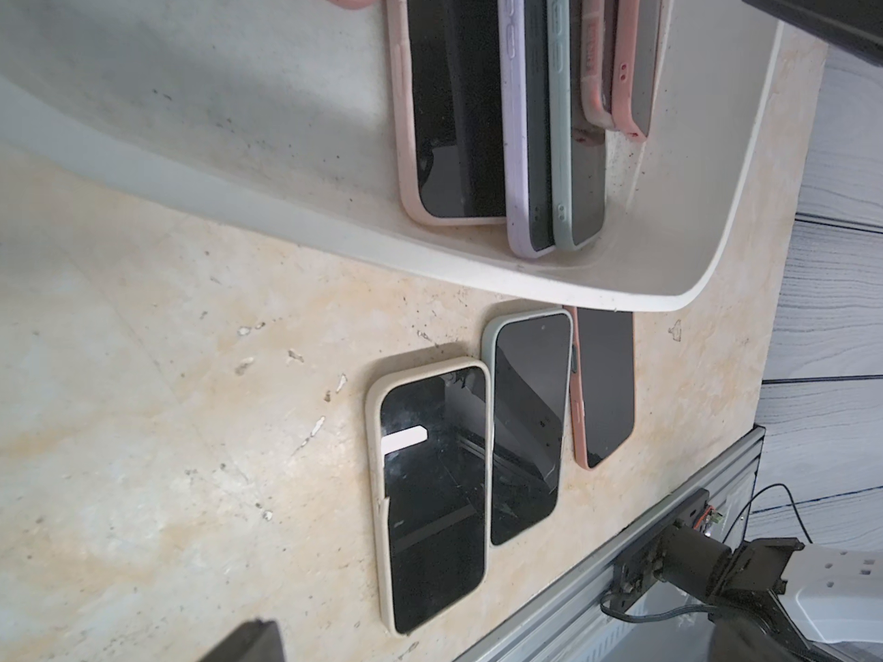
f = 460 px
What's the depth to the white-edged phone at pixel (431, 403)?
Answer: That's 0.242 m.
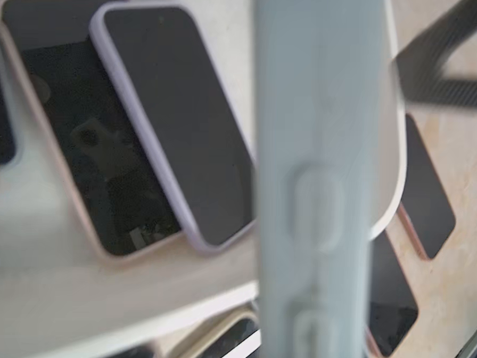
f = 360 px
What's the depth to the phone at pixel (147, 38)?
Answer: That's 0.230 m.
